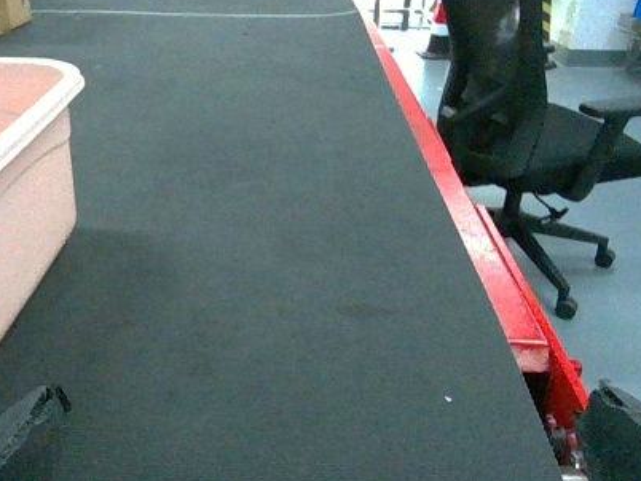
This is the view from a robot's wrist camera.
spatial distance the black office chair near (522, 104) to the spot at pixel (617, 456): 169.8 centimetres
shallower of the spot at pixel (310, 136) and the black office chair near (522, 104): the spot at pixel (310, 136)
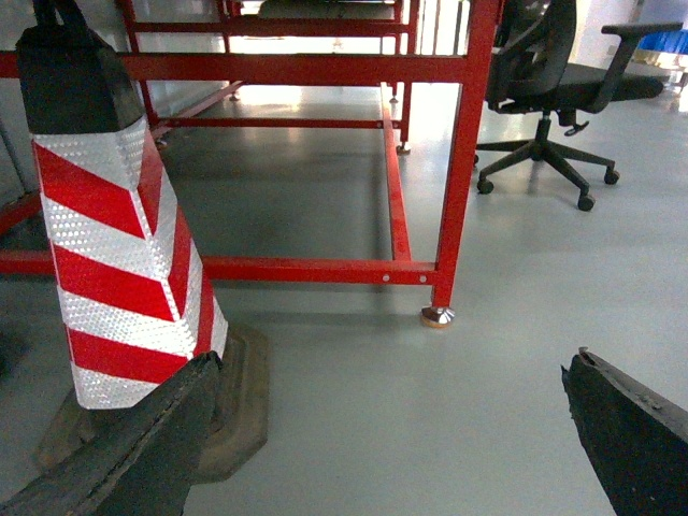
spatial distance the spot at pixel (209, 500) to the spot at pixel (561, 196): 161.8 centimetres
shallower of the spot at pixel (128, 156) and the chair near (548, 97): the spot at pixel (128, 156)
